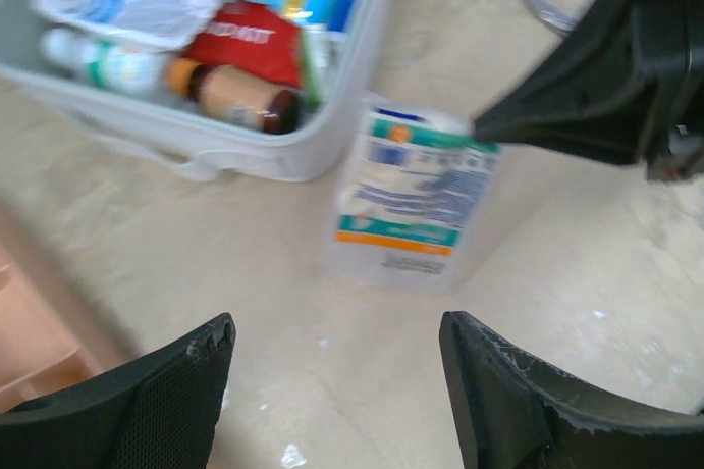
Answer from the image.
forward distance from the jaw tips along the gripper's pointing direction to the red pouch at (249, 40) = 27.9 cm
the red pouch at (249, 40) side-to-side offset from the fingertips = Left: 8.8 cm
